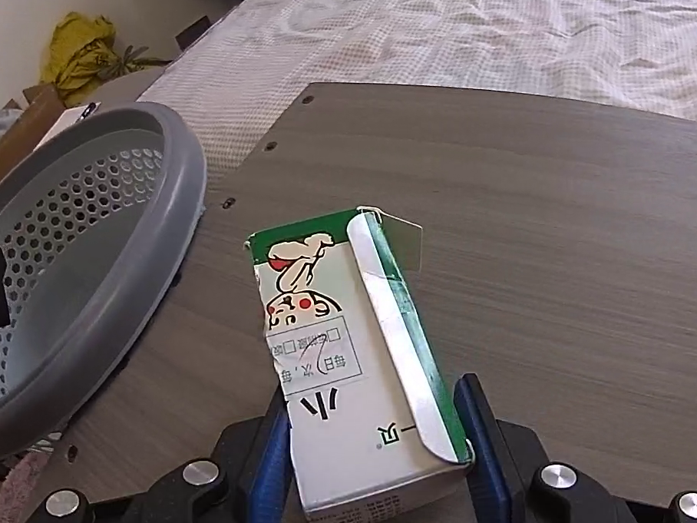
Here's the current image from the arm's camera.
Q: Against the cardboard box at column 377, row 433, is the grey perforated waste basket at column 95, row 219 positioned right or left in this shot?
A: left
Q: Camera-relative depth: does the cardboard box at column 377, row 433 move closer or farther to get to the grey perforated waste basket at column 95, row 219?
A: farther
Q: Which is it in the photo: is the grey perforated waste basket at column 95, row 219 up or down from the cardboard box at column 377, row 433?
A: up
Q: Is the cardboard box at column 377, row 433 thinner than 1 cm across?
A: nope
